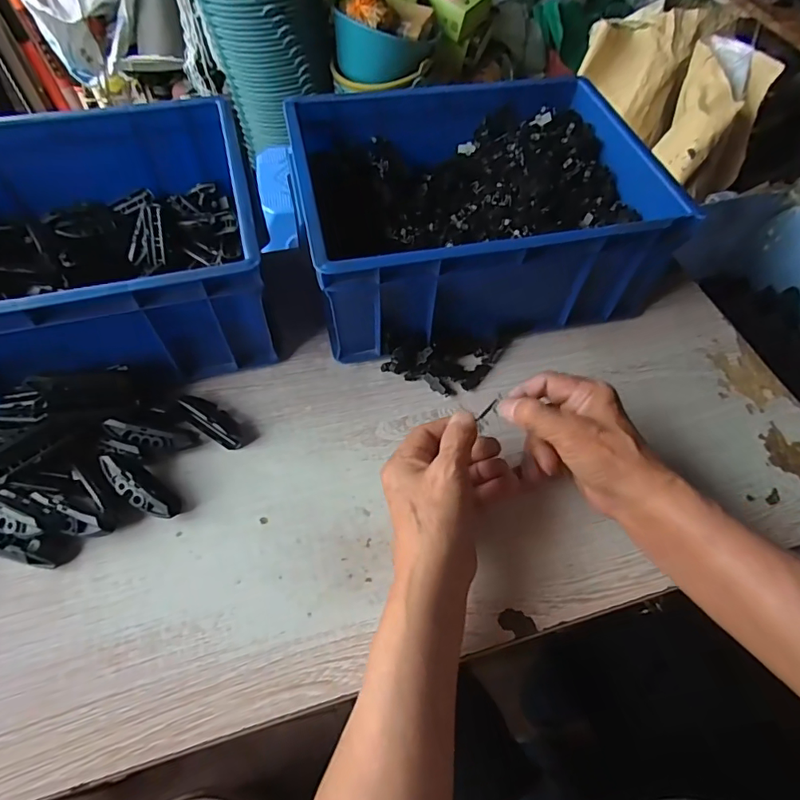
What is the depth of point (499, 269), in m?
0.450
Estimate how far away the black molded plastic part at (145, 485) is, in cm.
38.7
